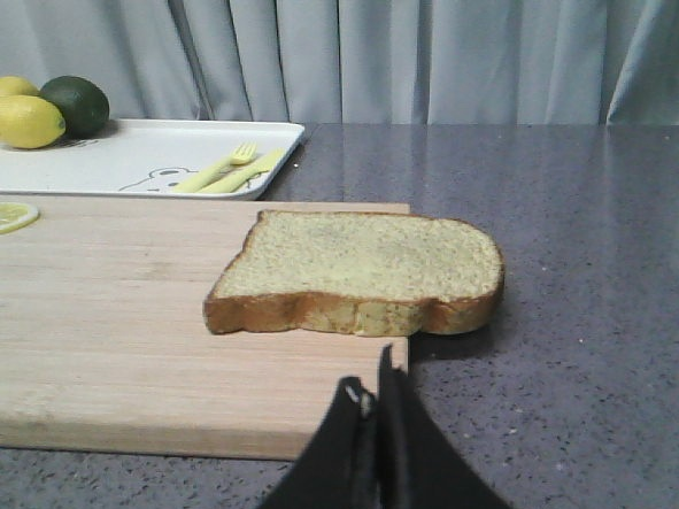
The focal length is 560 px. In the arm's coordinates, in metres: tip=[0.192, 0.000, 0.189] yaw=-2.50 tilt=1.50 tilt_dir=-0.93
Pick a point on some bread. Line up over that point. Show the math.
Bread: pixel (362, 275)
Going straight down, the gripper lands: below the image
Offset right in the image: about -0.007 m
Offset up in the image: about 0.159 m
Image right, in the arm's axes = (cos(yaw), sin(yaw)) = (cos(-2.50), sin(-2.50)) = (-0.801, -0.598)
Image up, in the arm's axes = (-sin(yaw), cos(yaw)) = (0.598, -0.801)
Move = offset right * image right + offset up * image up = -0.007 * (-0.801, -0.598) + 0.159 * (0.598, -0.801) = (0.101, -0.123) m
Target = tip + move = (0.192, 0.000) + (0.101, -0.123) = (0.293, -0.123) m
Distance to move = sqrt(0.101^2 + (-0.123)^2) = 0.159 m
Lined up already (within 0.02 m)? 0.159 >= 0.02, so no
